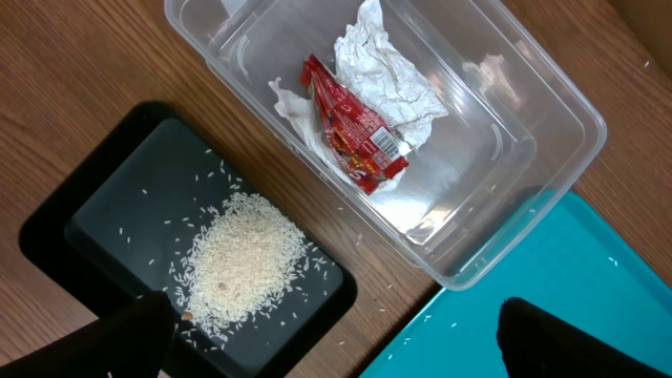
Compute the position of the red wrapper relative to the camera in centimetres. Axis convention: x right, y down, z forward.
(2.3, -4.5, 31.5)
